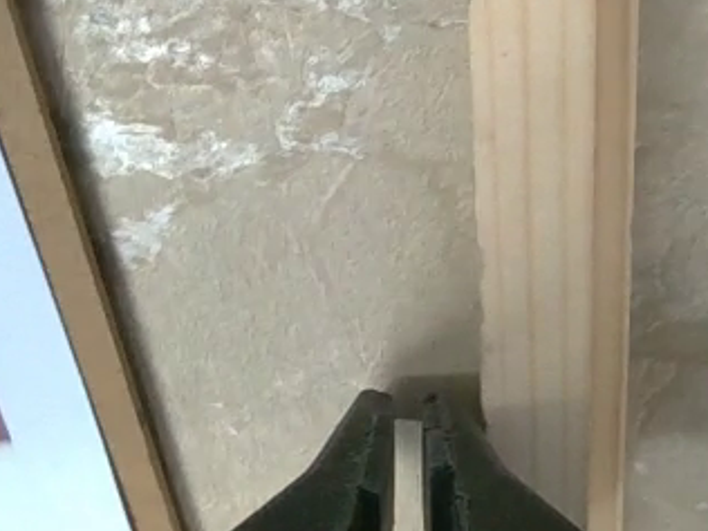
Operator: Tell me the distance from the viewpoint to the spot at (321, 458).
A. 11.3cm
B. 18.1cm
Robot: A.
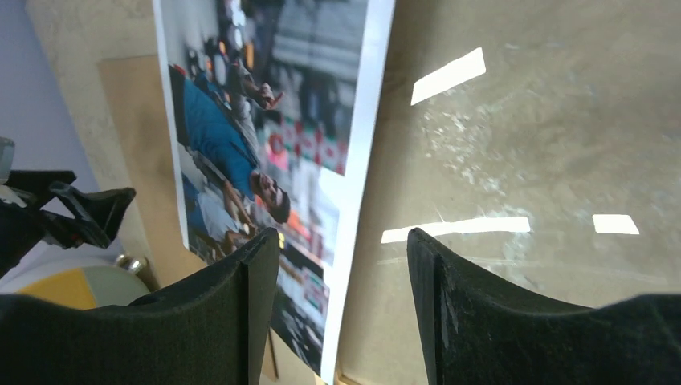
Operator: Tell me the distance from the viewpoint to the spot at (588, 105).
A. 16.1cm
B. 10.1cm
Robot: A.
